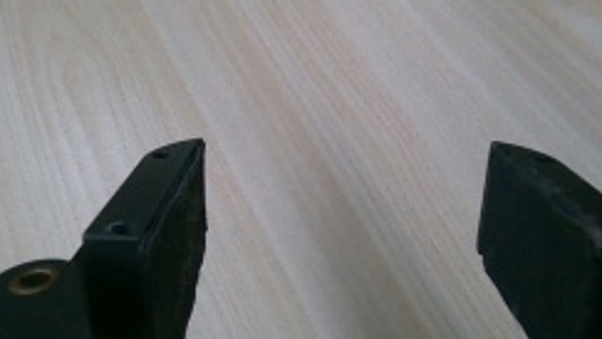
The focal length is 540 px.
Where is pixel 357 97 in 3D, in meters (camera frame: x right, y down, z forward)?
(0.019, -0.024, 0.180)

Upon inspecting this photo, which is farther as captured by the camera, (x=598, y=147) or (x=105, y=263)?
(x=598, y=147)

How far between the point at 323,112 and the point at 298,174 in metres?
0.023

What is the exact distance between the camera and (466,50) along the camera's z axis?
17.9 centimetres

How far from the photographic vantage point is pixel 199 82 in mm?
191

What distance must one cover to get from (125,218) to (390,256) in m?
0.105

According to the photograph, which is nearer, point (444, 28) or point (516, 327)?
point (516, 327)

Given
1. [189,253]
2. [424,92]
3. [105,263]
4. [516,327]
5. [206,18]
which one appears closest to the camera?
[105,263]

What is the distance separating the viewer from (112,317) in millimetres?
71

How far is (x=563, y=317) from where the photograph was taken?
0.077 meters

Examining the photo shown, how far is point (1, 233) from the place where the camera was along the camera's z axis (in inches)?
7.31

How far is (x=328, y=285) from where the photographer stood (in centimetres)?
16.4

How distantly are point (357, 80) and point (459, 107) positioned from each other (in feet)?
0.113

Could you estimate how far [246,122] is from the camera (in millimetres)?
184

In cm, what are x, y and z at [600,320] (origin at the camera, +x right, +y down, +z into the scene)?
(3.9, 2.0, 7.2)

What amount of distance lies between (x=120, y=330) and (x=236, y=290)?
3.83 inches

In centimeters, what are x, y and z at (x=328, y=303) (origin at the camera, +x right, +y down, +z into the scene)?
(0.8, 4.0, 16.3)

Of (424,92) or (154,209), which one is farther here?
(424,92)

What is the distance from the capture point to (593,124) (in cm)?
16.6

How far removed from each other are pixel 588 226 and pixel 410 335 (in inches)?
3.70

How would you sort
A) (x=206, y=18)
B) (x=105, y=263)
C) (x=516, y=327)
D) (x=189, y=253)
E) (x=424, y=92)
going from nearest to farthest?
(x=105, y=263)
(x=189, y=253)
(x=516, y=327)
(x=424, y=92)
(x=206, y=18)

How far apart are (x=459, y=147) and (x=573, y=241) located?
0.323 ft

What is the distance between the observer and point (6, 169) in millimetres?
193
